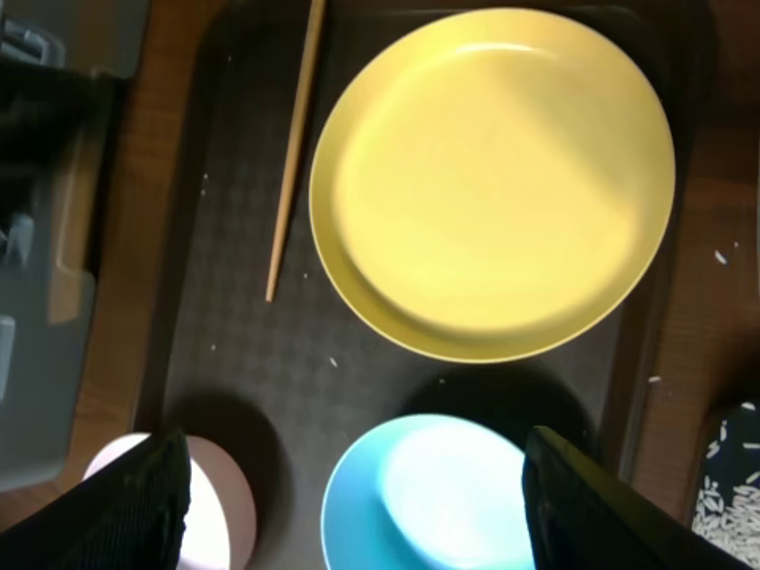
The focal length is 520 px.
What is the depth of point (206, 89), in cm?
35.6
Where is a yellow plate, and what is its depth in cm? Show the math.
Location: (493, 184)
Endpoints: (311, 186), (673, 186)
Size in pixels = 673 − 311 = 362 px
Physical size ≈ 18.5 cm
Distance = focal length × physical size / size in pixels = 520 × 18.5 / 362 = 26.6 cm
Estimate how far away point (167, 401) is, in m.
0.358
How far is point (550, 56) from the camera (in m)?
0.267
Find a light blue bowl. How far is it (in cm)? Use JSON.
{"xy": [423, 499], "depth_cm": 28.2}
